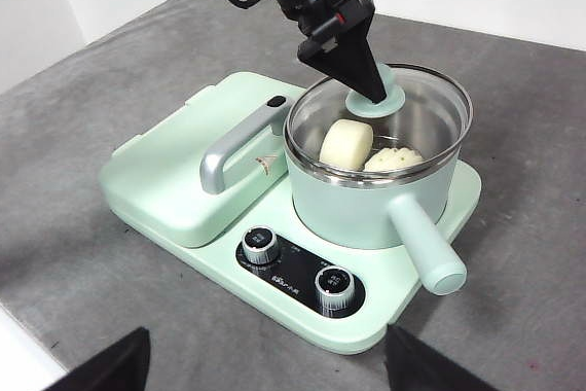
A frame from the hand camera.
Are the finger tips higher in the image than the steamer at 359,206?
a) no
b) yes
a) no

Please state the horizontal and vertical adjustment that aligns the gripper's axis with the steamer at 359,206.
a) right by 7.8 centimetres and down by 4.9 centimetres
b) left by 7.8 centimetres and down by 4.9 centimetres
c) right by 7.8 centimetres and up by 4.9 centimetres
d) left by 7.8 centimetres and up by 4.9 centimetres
a) right by 7.8 centimetres and down by 4.9 centimetres

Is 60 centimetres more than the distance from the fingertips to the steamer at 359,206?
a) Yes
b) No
a) Yes

